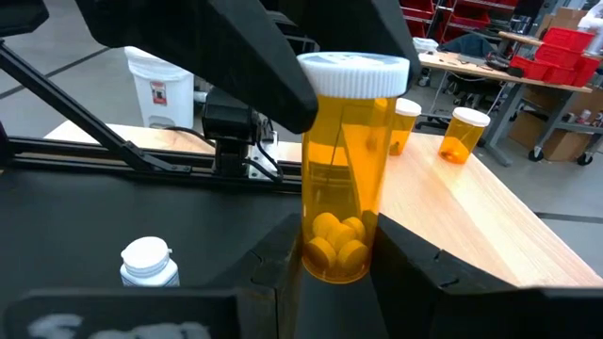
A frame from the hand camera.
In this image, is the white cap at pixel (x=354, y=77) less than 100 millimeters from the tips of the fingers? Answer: Yes
